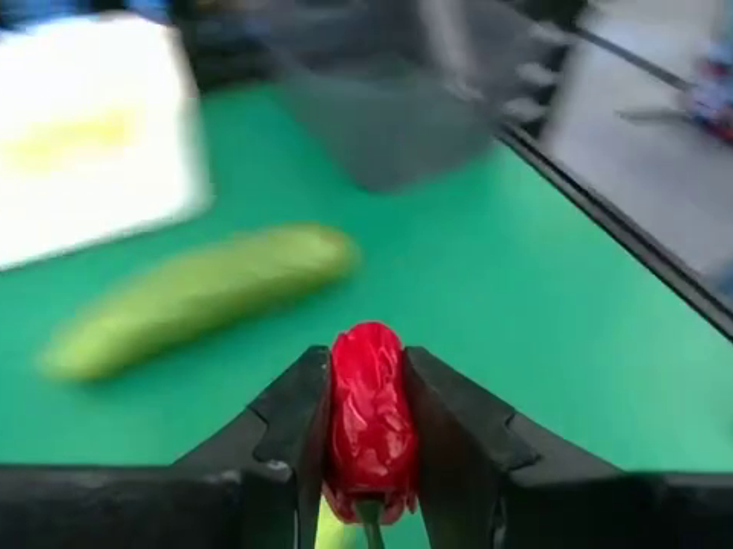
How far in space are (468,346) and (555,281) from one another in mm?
70

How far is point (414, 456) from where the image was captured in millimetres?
86

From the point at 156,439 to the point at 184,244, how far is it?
0.414 feet

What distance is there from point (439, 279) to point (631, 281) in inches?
4.19

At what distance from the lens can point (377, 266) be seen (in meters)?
0.293

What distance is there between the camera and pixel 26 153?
10.02 inches

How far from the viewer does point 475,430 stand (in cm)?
6.8

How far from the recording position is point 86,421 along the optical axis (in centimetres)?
22.5

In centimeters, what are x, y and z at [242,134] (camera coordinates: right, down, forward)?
(-9.7, -10.8, 37.8)

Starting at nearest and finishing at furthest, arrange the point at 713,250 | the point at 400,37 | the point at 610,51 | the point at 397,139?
the point at 397,139
the point at 400,37
the point at 713,250
the point at 610,51

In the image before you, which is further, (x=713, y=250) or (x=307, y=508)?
(x=713, y=250)

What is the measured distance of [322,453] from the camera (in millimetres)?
85

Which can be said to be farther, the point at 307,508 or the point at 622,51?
the point at 622,51

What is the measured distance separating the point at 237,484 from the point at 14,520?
17 mm

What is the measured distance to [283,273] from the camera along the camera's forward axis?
255mm

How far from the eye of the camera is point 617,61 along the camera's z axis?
6.680 feet

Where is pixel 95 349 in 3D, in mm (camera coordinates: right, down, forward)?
(-128, 36, 222)

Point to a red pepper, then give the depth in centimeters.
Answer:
(364,415), 8.8 centimeters
